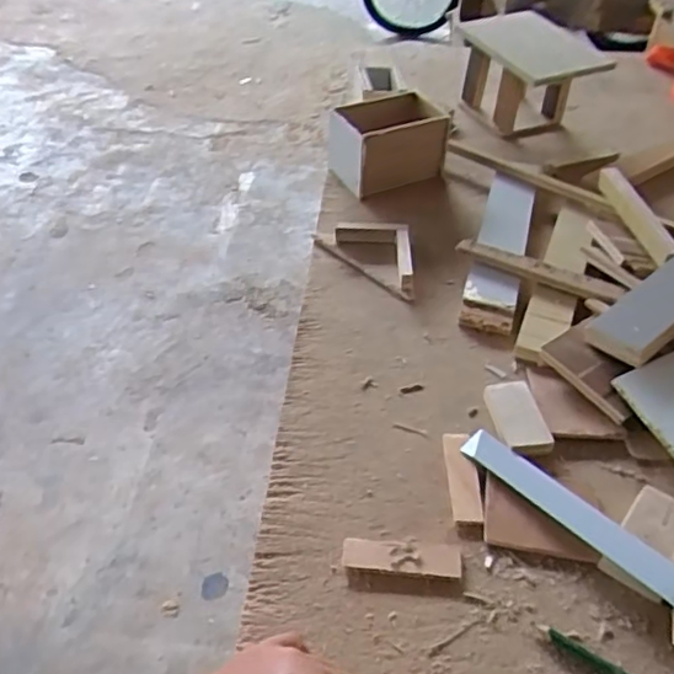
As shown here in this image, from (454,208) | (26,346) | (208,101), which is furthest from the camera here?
(208,101)

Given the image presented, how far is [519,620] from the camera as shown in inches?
16.16

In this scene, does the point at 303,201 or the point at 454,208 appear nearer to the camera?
the point at 454,208

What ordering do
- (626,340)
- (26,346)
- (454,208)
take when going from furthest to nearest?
(26,346) → (454,208) → (626,340)

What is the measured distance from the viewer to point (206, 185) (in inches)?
86.40

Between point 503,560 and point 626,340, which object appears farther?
point 626,340

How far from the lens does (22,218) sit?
2.043 m

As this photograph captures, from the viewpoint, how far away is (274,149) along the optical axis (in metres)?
2.365

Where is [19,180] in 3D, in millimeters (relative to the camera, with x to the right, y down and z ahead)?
(-1002, -494, 2171)

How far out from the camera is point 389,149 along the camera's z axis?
72.7cm

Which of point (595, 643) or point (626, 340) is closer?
point (595, 643)

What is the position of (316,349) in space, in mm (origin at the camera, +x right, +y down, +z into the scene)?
(-17, 11, 579)

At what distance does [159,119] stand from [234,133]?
278 millimetres

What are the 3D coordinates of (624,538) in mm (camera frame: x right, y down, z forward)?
(180, 126, 431)

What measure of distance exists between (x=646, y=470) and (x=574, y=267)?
216 mm

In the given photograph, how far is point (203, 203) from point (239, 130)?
496mm

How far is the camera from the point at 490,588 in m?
0.425

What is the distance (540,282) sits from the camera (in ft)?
2.022

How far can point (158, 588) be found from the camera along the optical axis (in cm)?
122.3

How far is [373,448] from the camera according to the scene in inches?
19.80

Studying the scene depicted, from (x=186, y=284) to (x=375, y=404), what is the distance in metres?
1.380

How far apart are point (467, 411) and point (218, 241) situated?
1.589 metres

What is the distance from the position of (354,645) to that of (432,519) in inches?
3.83
